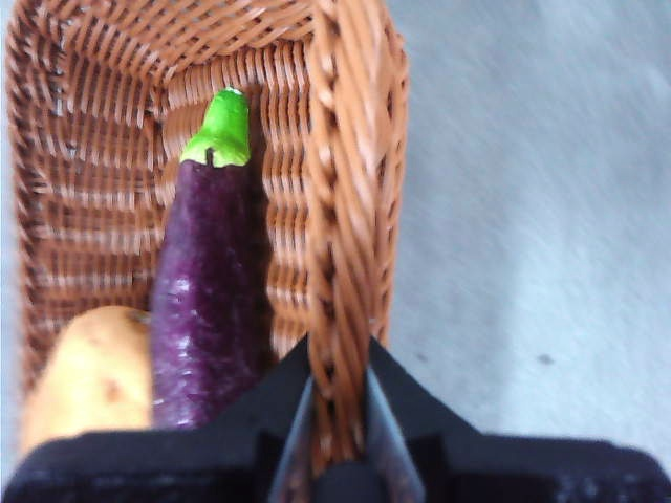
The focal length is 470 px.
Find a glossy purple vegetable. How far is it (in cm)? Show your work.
Position in the image: (206, 350)
Edge pixels: (159, 259), (252, 257)
Size in pixels = sqrt((252 - 159)^2 + (259 - 257)^2) = 93 px
Actual size: about 3.4 cm
Depth = focal length * actual size / size in pixels = 470 * 3.4 / 93 = 17.2 cm
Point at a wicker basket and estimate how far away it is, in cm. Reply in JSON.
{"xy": [112, 79], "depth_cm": 22.7}
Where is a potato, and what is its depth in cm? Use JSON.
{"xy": [94, 385], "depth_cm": 18.2}
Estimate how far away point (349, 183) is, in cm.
10.5
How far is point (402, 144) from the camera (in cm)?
13.3
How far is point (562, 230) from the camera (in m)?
0.21
